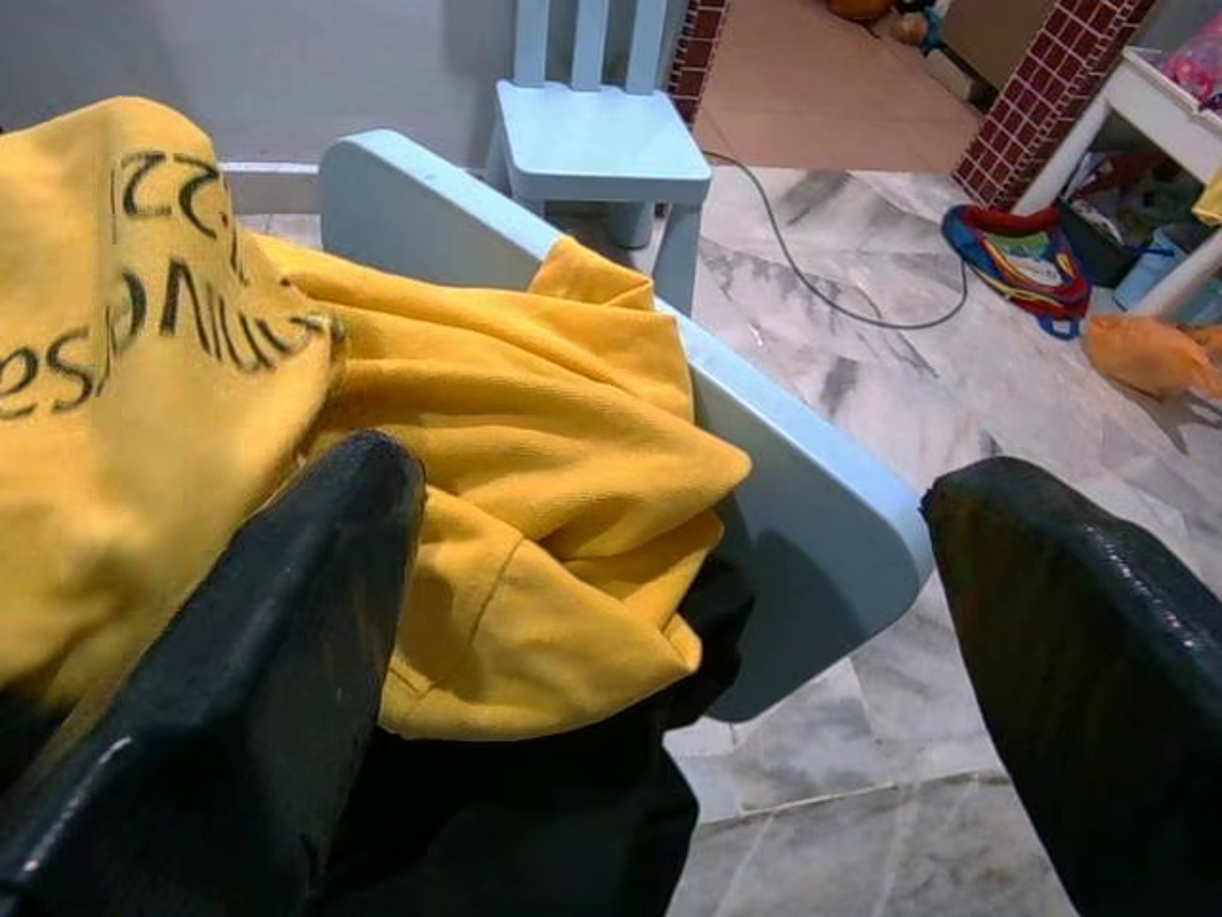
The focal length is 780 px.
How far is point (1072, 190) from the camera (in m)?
1.633
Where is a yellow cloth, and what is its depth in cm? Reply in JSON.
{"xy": [541, 402], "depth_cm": 24.4}
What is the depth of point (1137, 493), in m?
1.270
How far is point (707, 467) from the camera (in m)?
0.244
